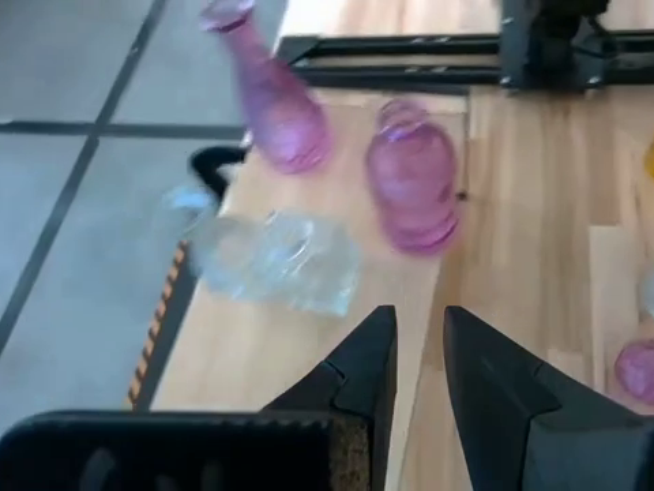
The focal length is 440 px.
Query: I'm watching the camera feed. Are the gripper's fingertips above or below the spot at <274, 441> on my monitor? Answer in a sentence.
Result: The gripper's fingertips appear above the spot at <274, 441> in the picture.
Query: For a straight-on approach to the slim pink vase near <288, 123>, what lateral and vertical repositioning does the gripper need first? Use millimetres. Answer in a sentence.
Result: Before approaching the slim pink vase near <288, 123>, the arm must first move 91 millimeters left and 29 millimeters up.
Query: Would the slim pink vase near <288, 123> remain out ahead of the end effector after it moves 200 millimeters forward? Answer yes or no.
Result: Yes.
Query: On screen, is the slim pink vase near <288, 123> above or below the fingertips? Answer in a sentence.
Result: The slim pink vase near <288, 123> appears above the fingertips in the photo.
